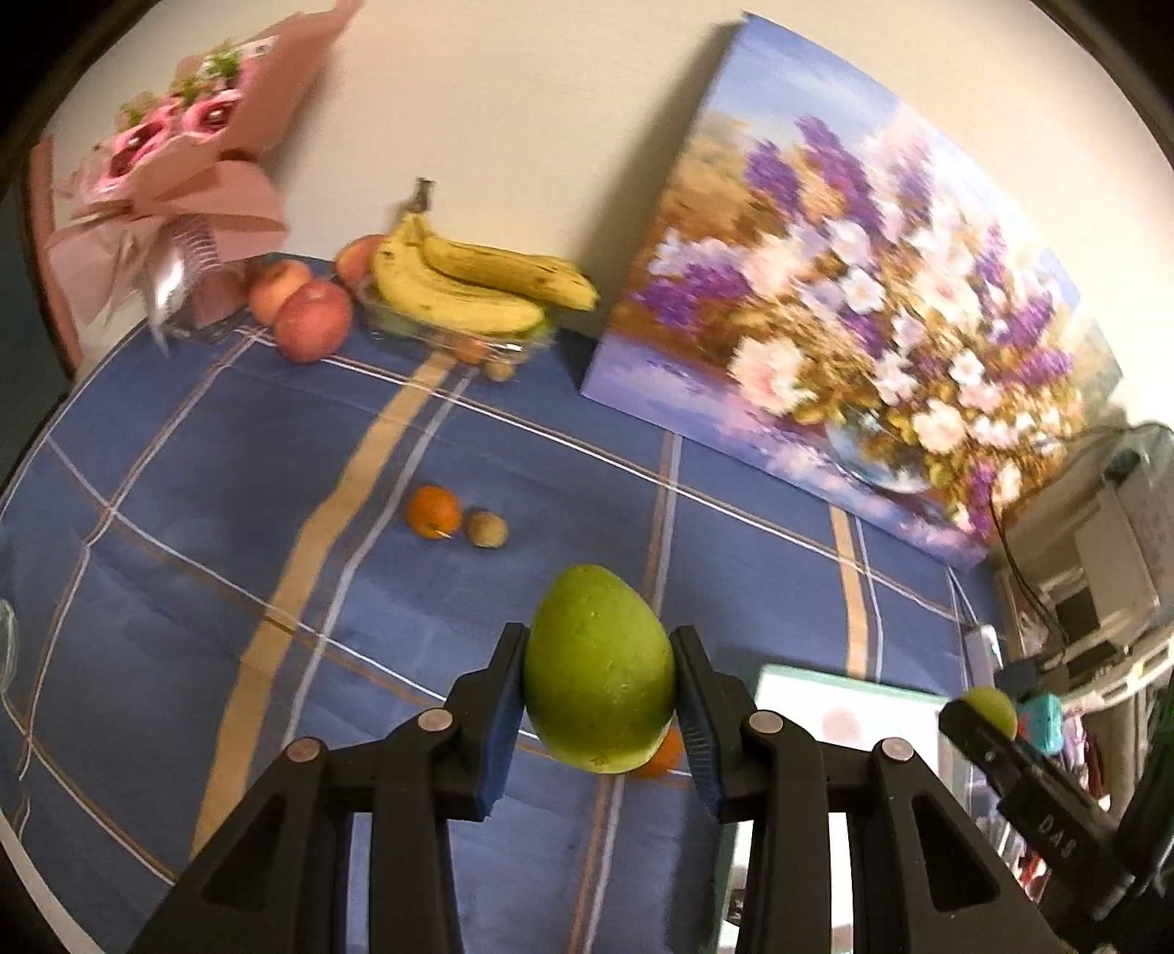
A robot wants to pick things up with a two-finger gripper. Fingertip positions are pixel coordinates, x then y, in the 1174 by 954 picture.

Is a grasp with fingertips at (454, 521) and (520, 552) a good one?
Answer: No

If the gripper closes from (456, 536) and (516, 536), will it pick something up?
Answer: No

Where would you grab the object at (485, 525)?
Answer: [[485, 564], [486, 510]]

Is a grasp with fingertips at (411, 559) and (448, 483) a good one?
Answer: Yes

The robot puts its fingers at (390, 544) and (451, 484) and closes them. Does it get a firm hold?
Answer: Yes

